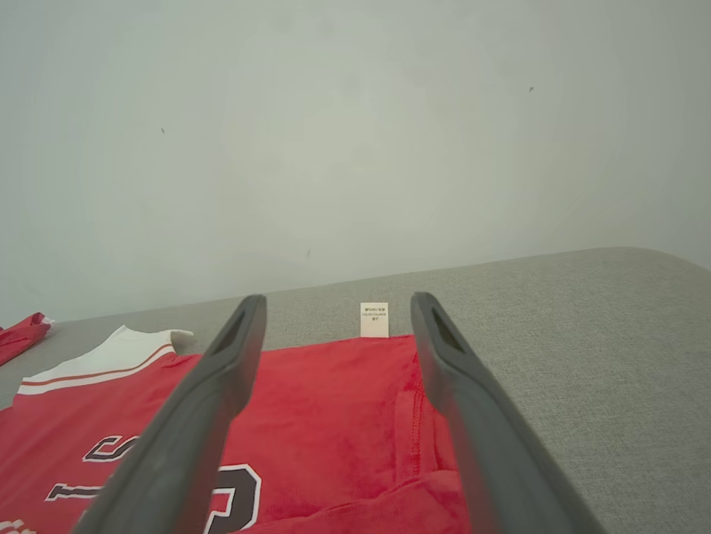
Pixel [489, 258] has a depth from the camera of 62.2 centimetres.
The camera is separated from pixel [477, 94] by 53.1 centimetres.
From the camera's viewpoint, the closer of pixel [114, 415] and pixel [1, 211] is pixel [114, 415].
Of the two, pixel [241, 167] and pixel [289, 395], the one nearest the camera is pixel [289, 395].
